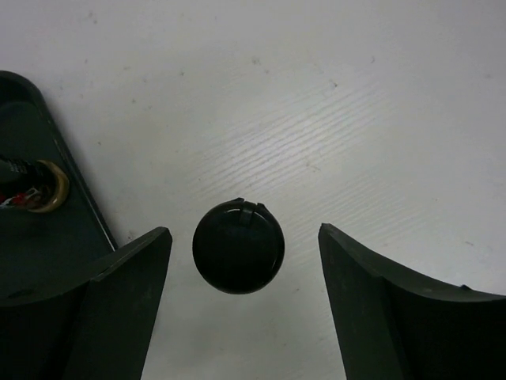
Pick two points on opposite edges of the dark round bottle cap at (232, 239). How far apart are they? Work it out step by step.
Physical size ~ 3.9 cm
Opposite edges: (209, 212), (268, 282)
Size in pixels = sqrt((268 - 209)**2 + (282 - 212)**2) = 92 px
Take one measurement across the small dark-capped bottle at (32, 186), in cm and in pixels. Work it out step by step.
Physical size ~ 3.5 cm
Opposite edges: (31, 211), (35, 162)
Size in pixels = sqrt((35 - 31)**2 + (211 - 162)**2) = 49 px
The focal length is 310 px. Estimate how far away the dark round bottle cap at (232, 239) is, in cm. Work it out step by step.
Depth = focal length * physical size / size in pixels = 310 * 3.9 / 92 = 13.1 cm
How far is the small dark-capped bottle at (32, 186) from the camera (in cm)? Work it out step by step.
Depth = focal length * physical size / size in pixels = 310 * 3.5 / 49 = 22.1 cm
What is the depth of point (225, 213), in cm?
13.4
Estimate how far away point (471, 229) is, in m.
0.23
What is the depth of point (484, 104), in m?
0.24
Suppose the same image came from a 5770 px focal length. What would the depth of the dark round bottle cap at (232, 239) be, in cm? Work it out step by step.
Depth = focal length * physical size / size in pixels = 5770 * 3.9 / 92 = 244.6 cm
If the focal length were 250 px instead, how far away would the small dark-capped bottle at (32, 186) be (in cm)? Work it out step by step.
Depth = focal length * physical size / size in pixels = 250 * 3.5 / 49 = 17.9 cm
